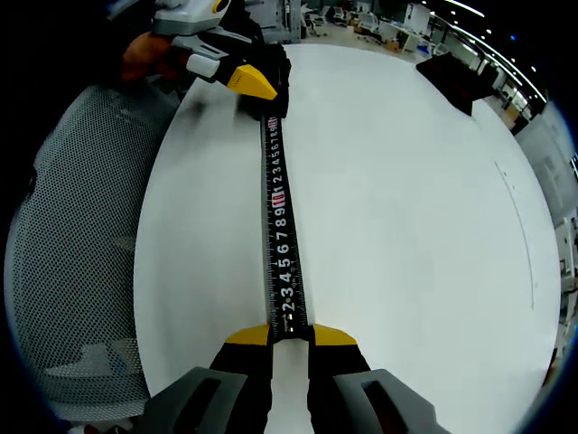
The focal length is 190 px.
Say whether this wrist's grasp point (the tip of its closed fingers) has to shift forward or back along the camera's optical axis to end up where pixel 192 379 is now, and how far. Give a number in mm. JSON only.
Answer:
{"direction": "back", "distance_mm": 80}

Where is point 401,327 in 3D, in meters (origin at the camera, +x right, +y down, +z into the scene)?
(0.089, 0.079, 0.122)

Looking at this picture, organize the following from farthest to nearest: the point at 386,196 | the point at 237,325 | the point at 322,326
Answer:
the point at 386,196 → the point at 237,325 → the point at 322,326

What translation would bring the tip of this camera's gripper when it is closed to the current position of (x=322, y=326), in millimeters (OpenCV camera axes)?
(14, -6, -25)

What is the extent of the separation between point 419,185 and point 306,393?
217 millimetres

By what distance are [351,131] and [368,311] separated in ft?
0.589

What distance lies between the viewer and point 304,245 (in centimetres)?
14.6

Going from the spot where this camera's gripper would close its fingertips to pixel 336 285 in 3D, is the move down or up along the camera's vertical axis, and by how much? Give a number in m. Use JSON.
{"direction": "up", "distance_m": 0.021}

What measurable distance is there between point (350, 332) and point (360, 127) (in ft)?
0.680

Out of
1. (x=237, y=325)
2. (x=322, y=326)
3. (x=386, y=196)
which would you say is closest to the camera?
(x=322, y=326)

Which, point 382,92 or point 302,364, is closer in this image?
point 302,364

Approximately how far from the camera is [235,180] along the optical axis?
6.55 inches

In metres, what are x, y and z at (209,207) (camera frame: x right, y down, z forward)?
(-0.072, -0.020, 0.158)

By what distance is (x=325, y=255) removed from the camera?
0.143 meters

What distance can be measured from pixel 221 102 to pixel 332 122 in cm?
15.5

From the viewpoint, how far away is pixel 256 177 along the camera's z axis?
166mm

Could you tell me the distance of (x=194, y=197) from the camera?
0.162m

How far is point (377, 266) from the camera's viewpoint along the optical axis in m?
0.139

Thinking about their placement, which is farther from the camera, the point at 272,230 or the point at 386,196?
the point at 386,196

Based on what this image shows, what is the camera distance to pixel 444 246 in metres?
0.142

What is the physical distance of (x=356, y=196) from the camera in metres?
0.158

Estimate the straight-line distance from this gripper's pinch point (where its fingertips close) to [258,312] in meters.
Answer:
0.028

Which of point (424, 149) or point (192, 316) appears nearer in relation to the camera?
point (192, 316)

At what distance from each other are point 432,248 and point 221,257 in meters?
0.185

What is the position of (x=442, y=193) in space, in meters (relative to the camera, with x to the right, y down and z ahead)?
(0.165, -0.040, 0.160)

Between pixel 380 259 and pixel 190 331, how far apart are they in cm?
16.5

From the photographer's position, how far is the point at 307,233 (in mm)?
149
